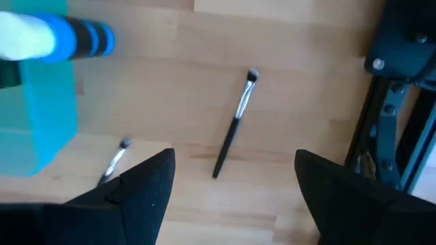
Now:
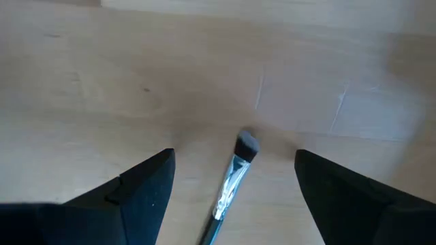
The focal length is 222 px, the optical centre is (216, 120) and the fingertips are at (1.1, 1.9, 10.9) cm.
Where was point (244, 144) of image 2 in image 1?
[251, 74]
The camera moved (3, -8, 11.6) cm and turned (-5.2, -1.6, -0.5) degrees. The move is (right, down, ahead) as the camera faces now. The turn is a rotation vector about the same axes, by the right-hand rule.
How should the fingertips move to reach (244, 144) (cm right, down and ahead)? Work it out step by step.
Match in image 1: (251, 74)
Lens distortion: small
Without the rotation = (251, 74) rotated by (5.2, 1.6, 0.5) degrees = (259, 53)
Shift in y = 53 − 144 = -91 px
Pixels from centre = 53 − 120 = -67 px
Depth = (focal length × move down − pixels from centre × move ahead) / shift = (222 × (-8) − (-67) × 11.6) / (-91) = (-1776 − (-777.2)) / (-91) = -998.8 / (-91) = 11.0 cm
Right of the camera = (x − centre x) × depth / focal length = (244 − 216) × 11.0 / 222 = 1.4 cm
Down from the camera = (y − centre y) × depth / focal length = (144 − 120) × 11.0 / 222 = 1.2 cm
Offset = (right, down, depth) − fingertips = (1.4, 1.2, 11.0) − (1.1, 1.9, 10.9) = (0.3, -0.7, 0.1) cm
Would the fingertips close on that exact spot? yes
